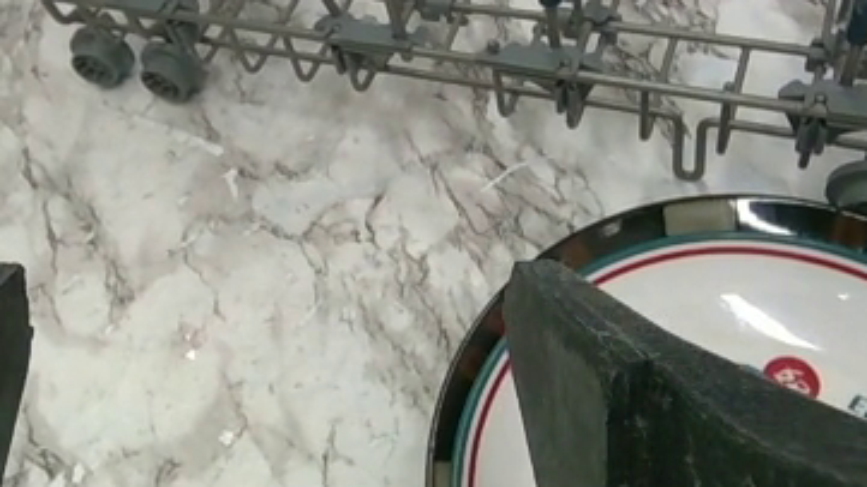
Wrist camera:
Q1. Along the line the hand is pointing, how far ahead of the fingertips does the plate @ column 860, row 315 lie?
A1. Something like 0.084 meters.

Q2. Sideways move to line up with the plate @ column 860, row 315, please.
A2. Approximately 0.201 meters to the right.

